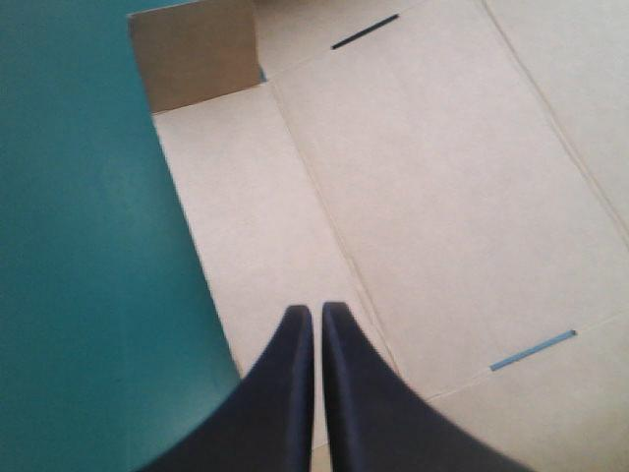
The spot at <359, 27> and the spot at <50, 19>: which is further from the camera?
Answer: The spot at <50, 19>.
Which has the lower depth value, the spot at <270, 425> or the spot at <410, 116>?
Answer: The spot at <270, 425>.
How far into the scene is the spot at <50, 123>, counting from the camera? Roughly is fine.
Answer: 46 cm.
What depth does the camera see the spot at <133, 82> at? Roughly is fine.
Answer: 45 cm.
Is distance camera to the spot at <202, 283> smaller than 19 cm? True or false?
Answer: False.
Estimate how far the spot at <202, 283> lies from the spot at <133, 82> in the physical scene. Roughly is fine.
Answer: 21 cm.
